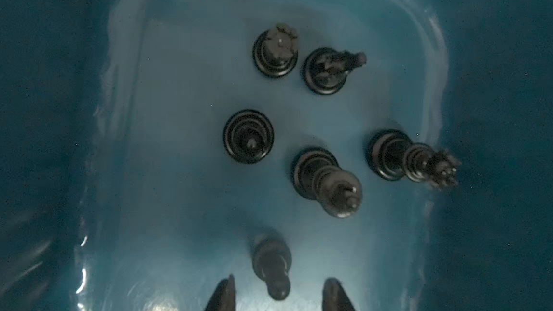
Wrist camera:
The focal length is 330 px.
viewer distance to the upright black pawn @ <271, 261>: 12.6 centimetres
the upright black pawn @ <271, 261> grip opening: 1.5 centimetres
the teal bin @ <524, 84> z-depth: 10.3 centimetres
